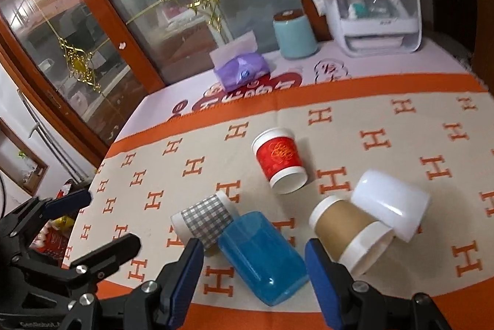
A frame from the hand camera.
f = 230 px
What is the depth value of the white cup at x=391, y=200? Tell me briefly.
About 21.6 centimeters from the camera.
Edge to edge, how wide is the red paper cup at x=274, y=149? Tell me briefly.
Something like 5.6 centimeters.
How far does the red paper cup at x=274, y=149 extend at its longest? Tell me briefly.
9.6 centimeters.
